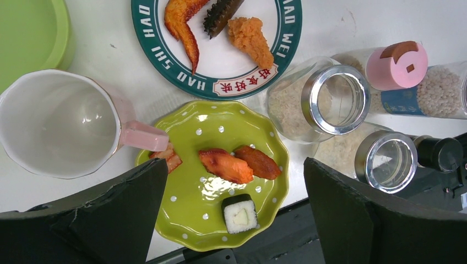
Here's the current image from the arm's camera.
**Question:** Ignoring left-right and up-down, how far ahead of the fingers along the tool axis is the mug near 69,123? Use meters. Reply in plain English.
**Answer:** The approach depth from the fingertips to the mug near 69,123 is about 0.088 meters.

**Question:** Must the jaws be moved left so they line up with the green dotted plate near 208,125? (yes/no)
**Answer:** yes

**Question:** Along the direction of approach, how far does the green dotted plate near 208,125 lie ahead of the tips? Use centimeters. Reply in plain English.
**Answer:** Measured along the approach axis, the fingertips are short of the green dotted plate near 208,125 by 12.2 centimeters.

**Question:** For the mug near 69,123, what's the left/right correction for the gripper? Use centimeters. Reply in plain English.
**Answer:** The TCP must translate sideways to align with the mug near 69,123, by 17.8 centimeters left.

